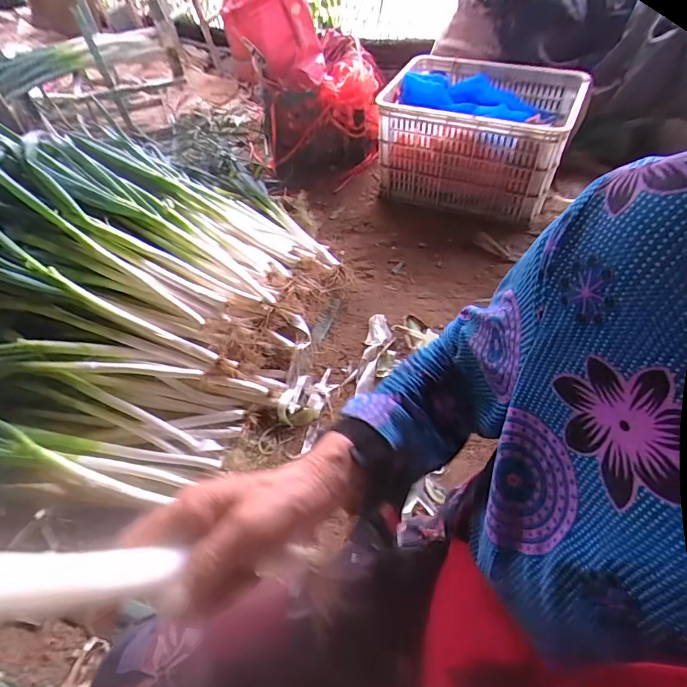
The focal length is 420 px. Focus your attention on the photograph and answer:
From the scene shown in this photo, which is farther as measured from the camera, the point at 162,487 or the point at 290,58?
the point at 290,58

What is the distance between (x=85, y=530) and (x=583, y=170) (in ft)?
5.08

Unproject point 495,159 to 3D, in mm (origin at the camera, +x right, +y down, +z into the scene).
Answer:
(392, -474, 1068)

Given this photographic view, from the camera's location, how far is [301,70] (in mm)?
1174

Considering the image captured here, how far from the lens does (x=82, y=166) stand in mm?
1048

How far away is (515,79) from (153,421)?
125.6cm

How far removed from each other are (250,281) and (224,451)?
1.343ft

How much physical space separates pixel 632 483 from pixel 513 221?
1099mm

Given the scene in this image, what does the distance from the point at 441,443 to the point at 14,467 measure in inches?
35.44

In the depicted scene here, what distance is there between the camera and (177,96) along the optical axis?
5.221 feet

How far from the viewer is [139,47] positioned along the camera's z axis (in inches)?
52.88

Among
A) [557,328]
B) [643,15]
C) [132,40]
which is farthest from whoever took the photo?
[132,40]

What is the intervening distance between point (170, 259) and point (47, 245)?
11.03 inches

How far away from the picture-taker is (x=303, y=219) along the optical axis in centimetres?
129.2

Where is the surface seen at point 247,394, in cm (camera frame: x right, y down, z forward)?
(-21.7, 11.5, 93.7)

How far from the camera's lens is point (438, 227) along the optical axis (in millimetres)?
1256

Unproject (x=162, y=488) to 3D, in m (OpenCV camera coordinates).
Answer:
(-0.364, 0.291, 0.833)

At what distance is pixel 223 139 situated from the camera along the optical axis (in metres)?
1.49

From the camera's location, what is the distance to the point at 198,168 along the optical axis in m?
1.40

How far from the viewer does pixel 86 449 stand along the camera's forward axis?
88.5 centimetres

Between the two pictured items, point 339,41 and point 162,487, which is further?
point 339,41

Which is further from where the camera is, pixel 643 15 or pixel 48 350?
pixel 643 15

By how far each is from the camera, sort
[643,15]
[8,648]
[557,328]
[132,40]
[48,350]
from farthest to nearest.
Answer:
[132,40] → [643,15] → [48,350] → [8,648] → [557,328]
